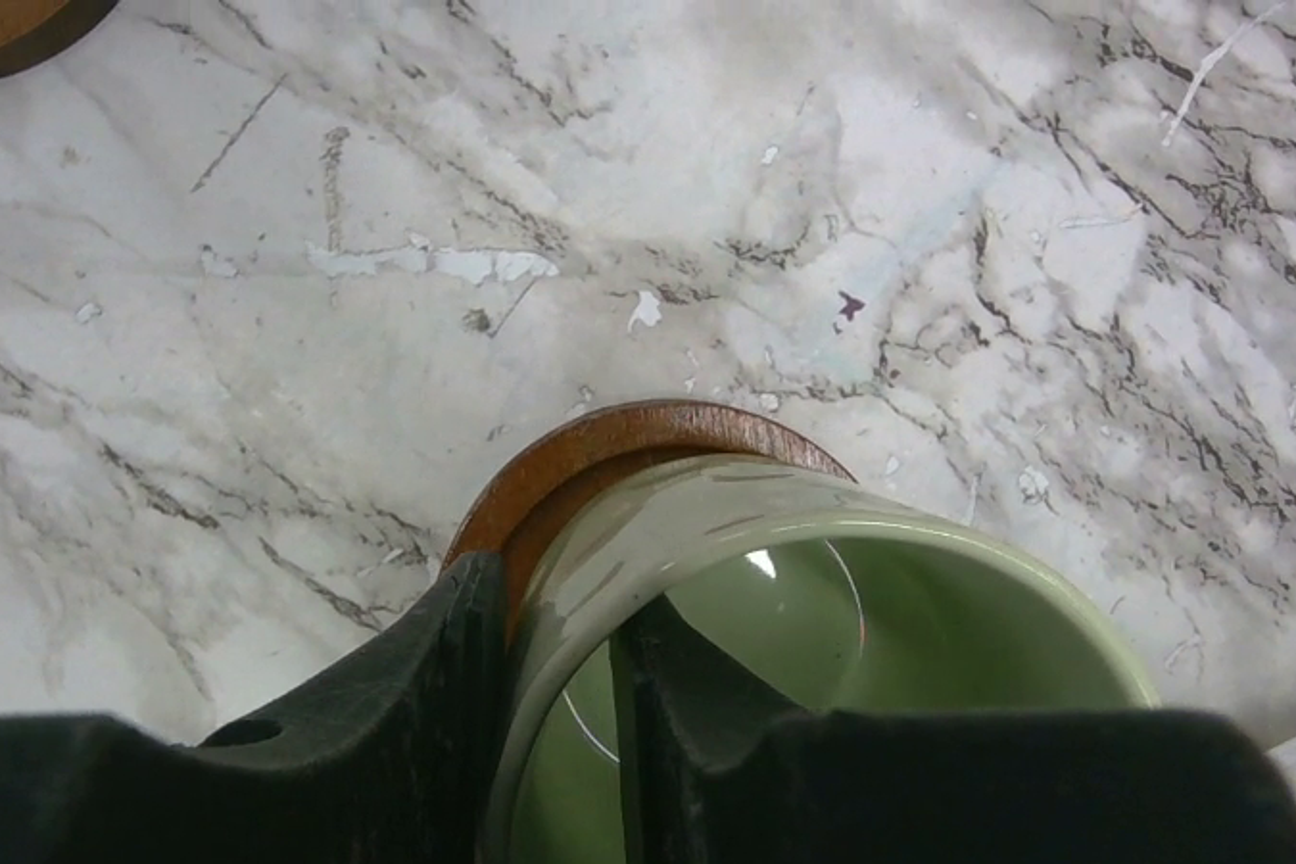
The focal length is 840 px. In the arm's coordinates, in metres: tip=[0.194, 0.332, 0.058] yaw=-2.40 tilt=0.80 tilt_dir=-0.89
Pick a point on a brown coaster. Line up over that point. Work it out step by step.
Brown coaster: at (632, 436)
Spot straight below the gripper: (554, 572)
Error right in the picture ≈ 0.018 m
Error up in the picture ≈ 0.023 m
Picture right, in the arm's axes = (cos(yaw), sin(yaw)) = (cos(-2.40), sin(-2.40)) = (-0.737, -0.675)
Picture up, in the arm's axes = (-sin(yaw), cos(yaw)) = (0.675, -0.737)
Move = error right × picture right + error up × picture up = 0.018 × (-0.737, -0.675) + 0.023 × (0.675, -0.737) = (0.002, -0.029) m
Target = tip + move = (0.194, 0.332) + (0.002, -0.029) = (0.196, 0.303) m
Length of the move = √(0.002² + (-0.029)²) = 0.029 m
Lined up already (within 0.02 m)? 0.029 ≥ 0.02, so no
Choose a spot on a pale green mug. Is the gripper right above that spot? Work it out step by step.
Pale green mug: at (888, 613)
Spot straight below the gripper: (554, 572)
Error right in the picture ≈ 0.071 m
Error up in the picture ≈ -0.015 m
Picture right, in the arm's axes = (cos(yaw), sin(yaw)) = (cos(-2.40), sin(-2.40)) = (-0.737, -0.675)
Picture up, in the arm's axes = (-sin(yaw), cos(yaw)) = (0.675, -0.737)
Move = error right × picture right + error up × picture up = 0.071 × (-0.737, -0.675) + (-0.015) × (0.675, -0.737) = (-0.062, -0.037) m
Target = tip + move = (0.194, 0.332) + (-0.062, -0.037) = (0.132, 0.295) m
Length of the move = √((-0.062)² + (-0.037)²) = 0.072 m
Lined up (within 0.02 m)? 0.072 ≥ 0.02, so no
